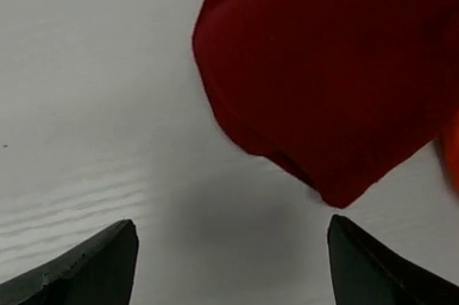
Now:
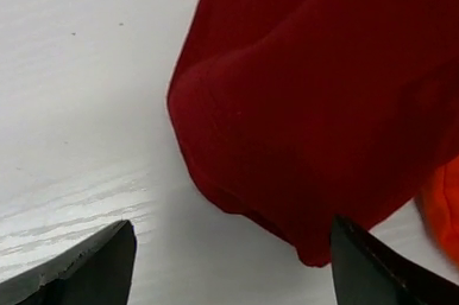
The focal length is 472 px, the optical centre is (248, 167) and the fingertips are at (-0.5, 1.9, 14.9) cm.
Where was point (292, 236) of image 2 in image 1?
[315, 179]
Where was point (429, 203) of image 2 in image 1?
[450, 146]
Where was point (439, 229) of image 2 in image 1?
out of view
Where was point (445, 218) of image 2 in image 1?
out of view
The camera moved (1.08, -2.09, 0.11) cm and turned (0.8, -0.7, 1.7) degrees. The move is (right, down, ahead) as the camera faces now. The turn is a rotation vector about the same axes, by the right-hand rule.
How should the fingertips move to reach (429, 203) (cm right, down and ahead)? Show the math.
Match in image 1: (450, 146)
Lens distortion: small
With the camera's turn undone = (450, 146) rotated by (-0.8, 0.7, -1.7) degrees = (456, 146)
Shift in y = 146 - 203 = -57 px
Pixels from centre = 146 - 167 = -21 px
Depth = (focal length * move down - pixels from centre * move ahead) / shift = (472 * (-2.09) - (-21) * 0.11) / (-57) = (-986.48 - (-2.31)) / (-57) = -984.17 / (-57) = 17.3 cm
Right of the camera = (x - centre x) * depth / focal length = (429 - 248) * 17.3 / 472 = 6.6 cm
Down from the camera = (y - centre y) * depth / focal length = (203 - 167) * 17.3 / 472 = 1.3 cm
Offset = (right, down, depth) - fingertips = (6.6, 1.3, 17.3) - (-0.5, 1.9, 14.9) = (7.1, -0.6, 2.4) cm
Between the fingers? no
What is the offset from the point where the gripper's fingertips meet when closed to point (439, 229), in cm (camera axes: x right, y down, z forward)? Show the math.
Match in image 1: out of view, so can't triangulate
Estimated depth ~ 17.5 cm
Right of the camera = (x - centre x) * depth / focal length = (439 - 248) * 17.5 / 472 = 7.1 cm
Down from the camera = (y - centre y) * depth / focal length = (229 - 167) * 17.5 / 472 = 2.3 cm
Offset = (right, down, depth) - fingertips = (7.1, 2.3, 17.5) - (-0.5, 1.9, 14.9) = (7.6, 0.4, 2.6) cm
Between the fingers? no
